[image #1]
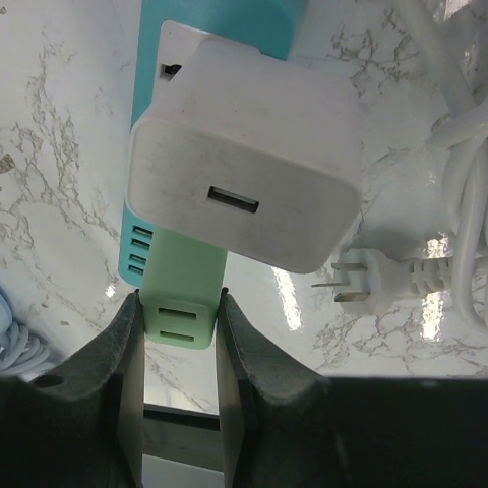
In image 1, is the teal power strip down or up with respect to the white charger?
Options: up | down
up
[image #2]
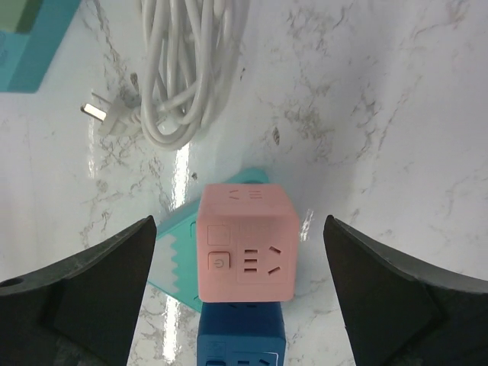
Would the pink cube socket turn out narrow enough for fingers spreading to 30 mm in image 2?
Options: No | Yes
No
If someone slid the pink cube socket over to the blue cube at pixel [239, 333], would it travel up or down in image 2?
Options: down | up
down
